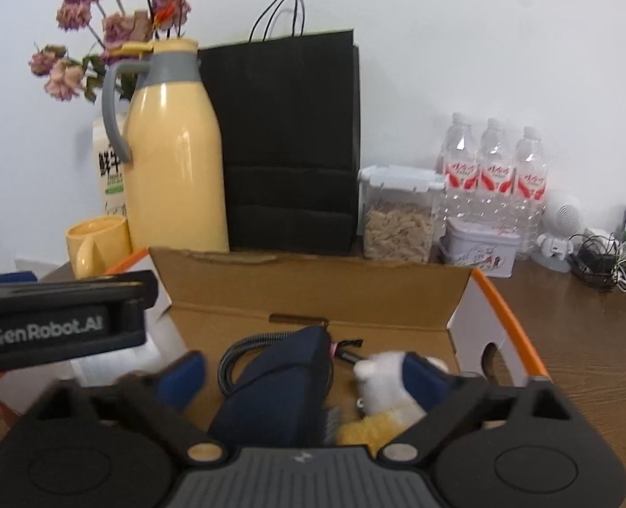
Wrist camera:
In three-dimensional space, how far apart are the spot at pixel (249, 118) and the cardboard box @ (317, 285) (centimeters)? Return JSON.
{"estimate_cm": 29.6}

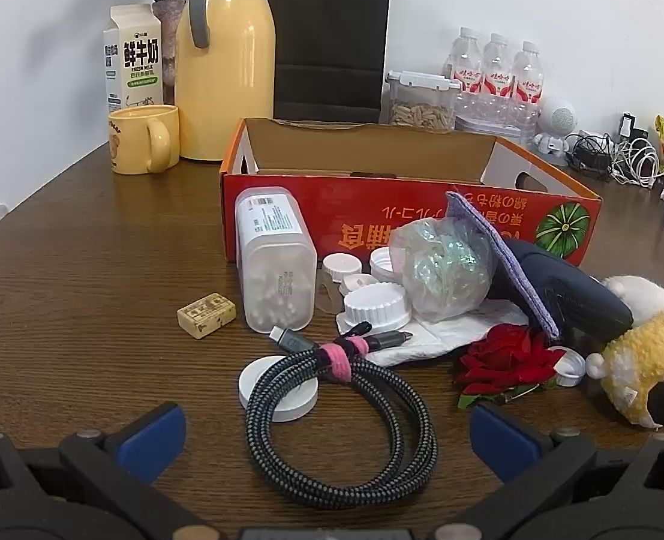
In three-dimensional space, how far apart are the white round disc @ (295, 403) and the brown wooden table @ (62, 285) (centimeters)? Return JSON.
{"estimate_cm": 21.7}

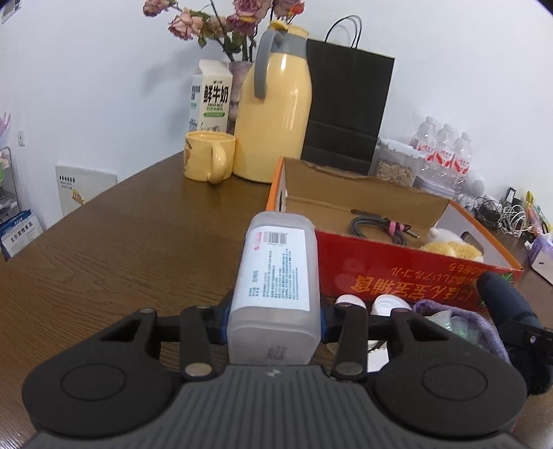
In three-dimensional space, how far apart are the mug @ (207, 160) and the translucent plastic container @ (276, 276) (centimeters)? Return JSON.
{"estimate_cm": 35.9}

